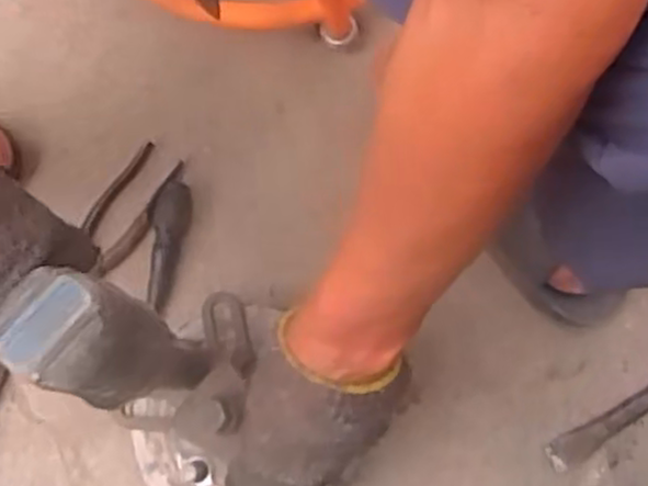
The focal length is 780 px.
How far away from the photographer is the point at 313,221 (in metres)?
0.669

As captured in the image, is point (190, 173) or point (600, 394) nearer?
point (600, 394)

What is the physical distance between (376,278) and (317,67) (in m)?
0.375

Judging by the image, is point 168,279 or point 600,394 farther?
point 168,279

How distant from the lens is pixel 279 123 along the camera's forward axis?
693 millimetres

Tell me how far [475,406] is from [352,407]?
20.0cm

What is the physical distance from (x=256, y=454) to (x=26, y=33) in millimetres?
463

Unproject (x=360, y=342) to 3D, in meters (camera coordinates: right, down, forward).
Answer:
(0.020, 0.052, 0.410)

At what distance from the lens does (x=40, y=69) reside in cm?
73.5

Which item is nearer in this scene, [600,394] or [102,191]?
[600,394]

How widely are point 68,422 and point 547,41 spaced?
54.3 cm

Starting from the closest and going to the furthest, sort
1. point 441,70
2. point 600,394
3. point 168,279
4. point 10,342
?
point 441,70, point 10,342, point 600,394, point 168,279

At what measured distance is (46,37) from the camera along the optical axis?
0.740 m

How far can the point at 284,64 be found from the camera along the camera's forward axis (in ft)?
2.295

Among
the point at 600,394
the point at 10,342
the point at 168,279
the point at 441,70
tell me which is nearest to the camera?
the point at 441,70

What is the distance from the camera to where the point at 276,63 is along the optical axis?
2.299ft

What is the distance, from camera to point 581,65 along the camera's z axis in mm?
245

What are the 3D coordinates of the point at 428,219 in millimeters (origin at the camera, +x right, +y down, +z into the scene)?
(43, -9, 315)

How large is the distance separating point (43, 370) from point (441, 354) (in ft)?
1.100

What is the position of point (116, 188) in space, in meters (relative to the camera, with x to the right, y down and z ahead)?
(-0.170, -0.046, 0.698)

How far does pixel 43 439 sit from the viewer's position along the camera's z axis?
0.664m

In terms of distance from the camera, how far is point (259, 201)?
68.1cm

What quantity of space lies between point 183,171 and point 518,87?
1.540ft
